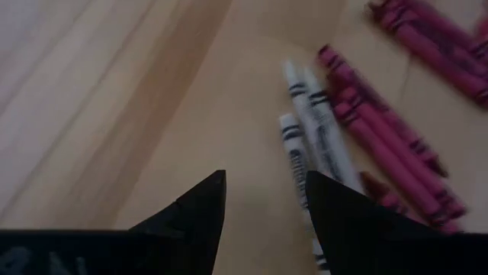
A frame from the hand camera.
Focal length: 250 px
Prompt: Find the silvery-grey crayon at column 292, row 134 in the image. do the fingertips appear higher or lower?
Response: Lower

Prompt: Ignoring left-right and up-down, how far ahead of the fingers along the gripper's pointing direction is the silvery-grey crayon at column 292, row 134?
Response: 2.6 centimeters

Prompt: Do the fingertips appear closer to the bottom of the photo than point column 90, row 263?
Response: No

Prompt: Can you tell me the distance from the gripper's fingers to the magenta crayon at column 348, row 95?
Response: 6.5 centimeters

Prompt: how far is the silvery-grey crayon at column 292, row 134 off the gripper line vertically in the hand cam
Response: Up by 1.4 centimeters

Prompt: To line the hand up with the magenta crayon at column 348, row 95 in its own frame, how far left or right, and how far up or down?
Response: Right by 4.4 centimeters, then up by 3.3 centimeters

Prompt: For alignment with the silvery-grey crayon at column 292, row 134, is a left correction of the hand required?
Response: No

